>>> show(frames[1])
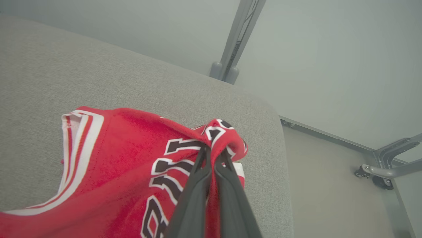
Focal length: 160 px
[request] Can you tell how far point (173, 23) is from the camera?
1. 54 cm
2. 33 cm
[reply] 1. 54 cm
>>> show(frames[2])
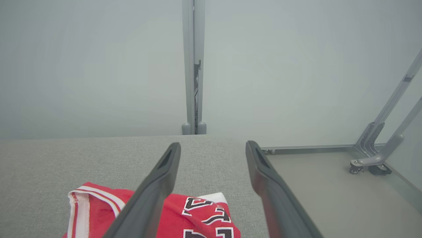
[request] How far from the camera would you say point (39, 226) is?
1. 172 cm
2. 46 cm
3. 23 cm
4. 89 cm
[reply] 3. 23 cm
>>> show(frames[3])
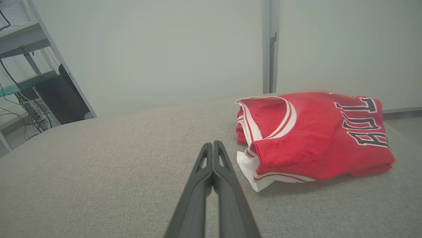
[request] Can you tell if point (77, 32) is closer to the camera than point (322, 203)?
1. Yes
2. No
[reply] 2. No
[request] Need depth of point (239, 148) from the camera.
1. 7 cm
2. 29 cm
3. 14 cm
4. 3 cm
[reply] 2. 29 cm
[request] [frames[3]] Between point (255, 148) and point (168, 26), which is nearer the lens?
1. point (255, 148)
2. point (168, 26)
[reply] 1. point (255, 148)
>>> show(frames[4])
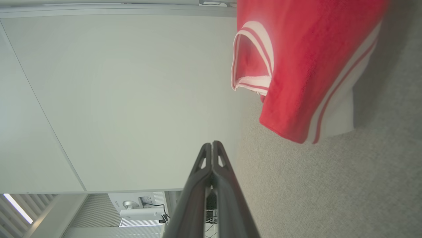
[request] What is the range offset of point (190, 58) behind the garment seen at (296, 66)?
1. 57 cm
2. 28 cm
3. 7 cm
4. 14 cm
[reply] 1. 57 cm
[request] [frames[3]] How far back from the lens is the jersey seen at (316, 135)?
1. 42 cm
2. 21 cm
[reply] 2. 21 cm
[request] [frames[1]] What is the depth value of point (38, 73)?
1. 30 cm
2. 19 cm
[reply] 1. 30 cm
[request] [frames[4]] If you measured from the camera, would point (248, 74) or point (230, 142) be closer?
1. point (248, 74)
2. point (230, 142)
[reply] 1. point (248, 74)
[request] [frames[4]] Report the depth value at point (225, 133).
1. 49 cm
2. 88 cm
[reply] 2. 88 cm
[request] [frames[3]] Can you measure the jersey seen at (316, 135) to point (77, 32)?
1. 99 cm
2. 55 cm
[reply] 1. 99 cm
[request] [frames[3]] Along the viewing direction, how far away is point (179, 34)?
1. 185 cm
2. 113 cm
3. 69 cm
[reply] 3. 69 cm
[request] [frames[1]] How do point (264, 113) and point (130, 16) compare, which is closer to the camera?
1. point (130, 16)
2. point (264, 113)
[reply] 2. point (264, 113)
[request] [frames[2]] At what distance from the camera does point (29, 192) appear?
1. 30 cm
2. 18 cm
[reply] 1. 30 cm
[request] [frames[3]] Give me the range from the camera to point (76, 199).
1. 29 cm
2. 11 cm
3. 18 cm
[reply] 1. 29 cm
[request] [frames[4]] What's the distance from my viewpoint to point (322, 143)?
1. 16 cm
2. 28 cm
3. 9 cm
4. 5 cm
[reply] 1. 16 cm
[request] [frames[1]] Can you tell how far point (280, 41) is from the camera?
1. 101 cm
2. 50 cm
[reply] 2. 50 cm
